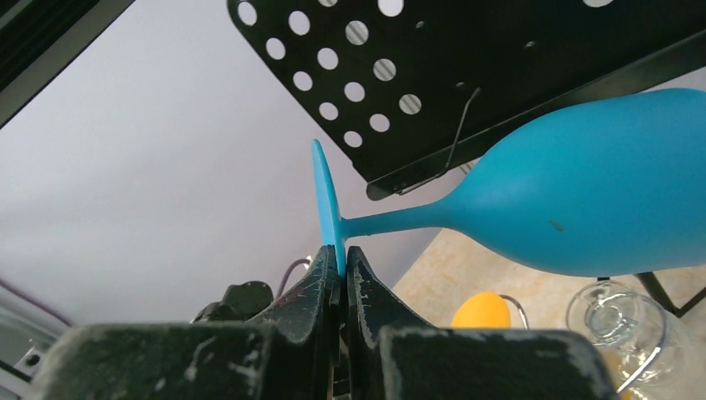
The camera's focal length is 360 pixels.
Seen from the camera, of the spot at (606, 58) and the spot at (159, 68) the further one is the spot at (159, 68).
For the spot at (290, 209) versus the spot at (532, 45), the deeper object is the spot at (290, 209).
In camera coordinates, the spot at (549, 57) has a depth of 28.5 cm.
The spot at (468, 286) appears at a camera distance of 83.7 cm.
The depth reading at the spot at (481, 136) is 34.4 cm.
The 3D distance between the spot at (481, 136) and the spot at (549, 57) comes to 8.6 cm.
